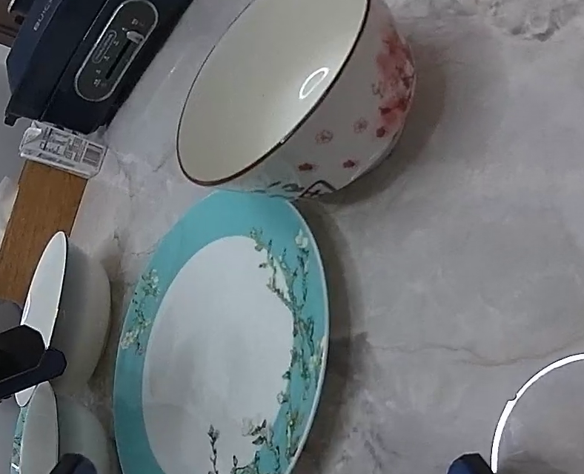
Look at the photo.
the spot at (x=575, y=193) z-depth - 130 millimeters
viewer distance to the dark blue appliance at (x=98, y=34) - 510 millimeters
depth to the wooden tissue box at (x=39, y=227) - 561 millimeters
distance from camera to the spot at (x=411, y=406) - 145 millimeters
